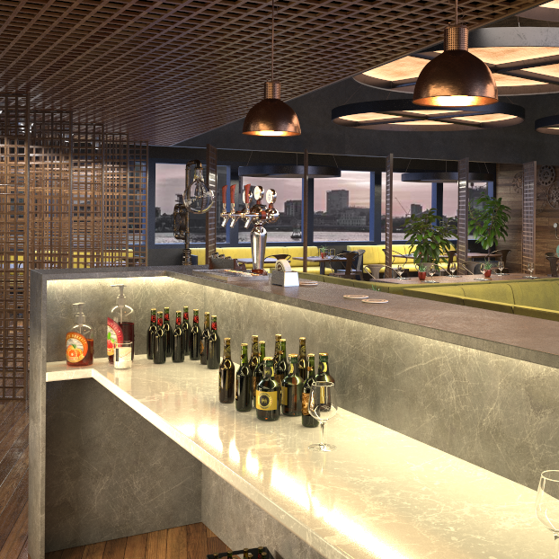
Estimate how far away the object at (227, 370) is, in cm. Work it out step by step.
Opposite edges: (227, 337), (227, 403)
True span ≈ 26.1 cm
Span in the image = 403 − 337 = 66 px
Focal length ≈ 800 px
Depth = focal length × true span ÷ span in the image = 800 × 26.1 ÷ 66 = 316.4 cm
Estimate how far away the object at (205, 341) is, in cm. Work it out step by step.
Opposite edges: (207, 311), (203, 364)
True span ≈ 26.4 cm
Span in the image = √((207 − 203)² + (364 − 311)²) = 53 px
Depth = focal length × true span ÷ span in the image = 800 × 26.4 ÷ 53 = 398.5 cm
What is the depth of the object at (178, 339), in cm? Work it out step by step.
Opposite edges: (180, 311), (177, 362)
True span ≈ 25.8 cm
Span in the image = √((180 − 177)² + (362 − 311)²) = 51 px
Depth = focal length × true span ÷ span in the image = 800 × 25.8 ÷ 51 = 404.7 cm
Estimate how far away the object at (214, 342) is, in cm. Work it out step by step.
Opposite edges: (215, 316), (213, 369)
True span ≈ 25.6 cm
Span in the image = √((215 − 213)² + (369 − 316)²) = 53 px
Depth = focal length × true span ÷ span in the image = 800 × 25.6 ÷ 53 = 386.4 cm
